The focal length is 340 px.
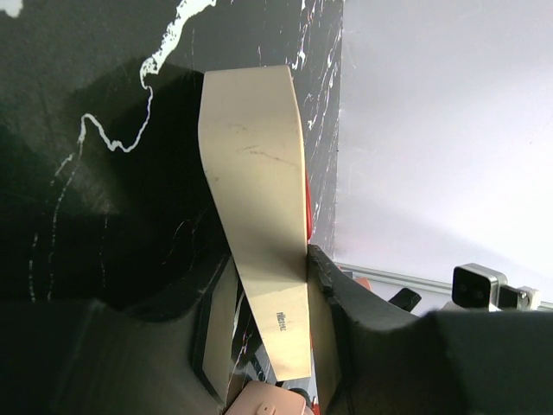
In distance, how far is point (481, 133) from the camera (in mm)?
519

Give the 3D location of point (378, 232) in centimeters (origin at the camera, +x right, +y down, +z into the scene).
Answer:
(25.8, 5.5, 86.1)

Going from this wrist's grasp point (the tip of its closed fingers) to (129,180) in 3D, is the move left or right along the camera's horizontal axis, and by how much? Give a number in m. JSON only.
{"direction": "left", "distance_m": 0.037}

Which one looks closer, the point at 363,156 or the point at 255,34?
the point at 255,34

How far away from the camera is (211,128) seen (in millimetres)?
89

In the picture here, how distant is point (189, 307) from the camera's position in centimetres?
7.8

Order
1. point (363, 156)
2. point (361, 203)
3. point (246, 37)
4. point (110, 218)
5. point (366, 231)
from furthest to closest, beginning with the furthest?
1. point (366, 231)
2. point (361, 203)
3. point (363, 156)
4. point (246, 37)
5. point (110, 218)

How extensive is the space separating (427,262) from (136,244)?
94.7 centimetres

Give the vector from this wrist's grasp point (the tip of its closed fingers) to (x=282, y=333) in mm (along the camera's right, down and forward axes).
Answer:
(4, 48, 37)

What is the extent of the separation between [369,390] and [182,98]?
94mm

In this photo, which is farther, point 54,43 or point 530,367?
point 54,43

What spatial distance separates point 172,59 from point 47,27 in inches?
1.58

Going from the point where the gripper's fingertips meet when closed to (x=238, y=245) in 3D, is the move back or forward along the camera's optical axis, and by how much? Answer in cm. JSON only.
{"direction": "back", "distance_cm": 2.7}

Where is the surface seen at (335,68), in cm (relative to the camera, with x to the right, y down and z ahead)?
(7.6, -18.6, 44.0)

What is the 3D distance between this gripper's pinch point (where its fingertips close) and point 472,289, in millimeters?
271

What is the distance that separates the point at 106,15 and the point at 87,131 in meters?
0.03

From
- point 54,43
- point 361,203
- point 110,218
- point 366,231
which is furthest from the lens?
point 366,231

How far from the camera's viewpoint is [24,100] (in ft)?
0.19

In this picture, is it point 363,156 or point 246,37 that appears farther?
point 363,156

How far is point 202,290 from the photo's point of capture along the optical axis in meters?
0.09

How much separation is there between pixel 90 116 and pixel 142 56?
23 mm

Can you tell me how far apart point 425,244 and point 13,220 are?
890 mm

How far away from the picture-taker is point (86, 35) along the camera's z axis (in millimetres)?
69

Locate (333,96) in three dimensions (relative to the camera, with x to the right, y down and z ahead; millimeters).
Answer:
(75, -155, 455)

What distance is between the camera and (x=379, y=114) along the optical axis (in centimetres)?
54.5

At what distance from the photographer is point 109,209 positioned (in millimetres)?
82

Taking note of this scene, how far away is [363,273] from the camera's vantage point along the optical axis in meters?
1.06
